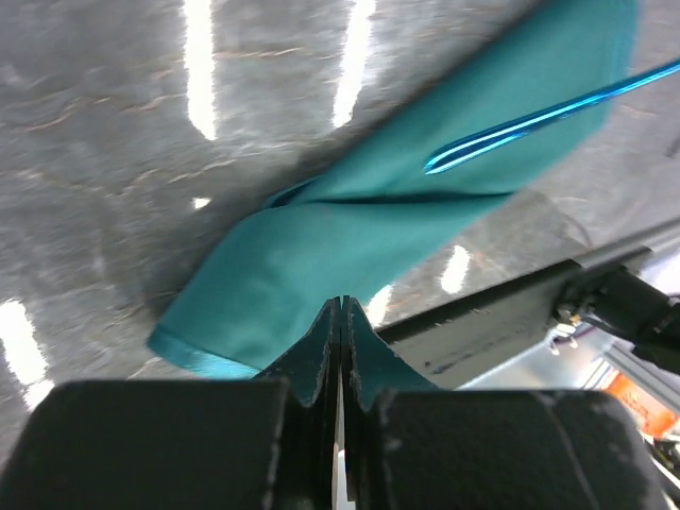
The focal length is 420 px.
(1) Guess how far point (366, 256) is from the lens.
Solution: Roughly 7.4 in.
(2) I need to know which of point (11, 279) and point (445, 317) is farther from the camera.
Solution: Point (445, 317) is farther.
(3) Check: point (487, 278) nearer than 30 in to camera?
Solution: Yes.
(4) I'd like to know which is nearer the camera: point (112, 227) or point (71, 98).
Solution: It's point (71, 98).
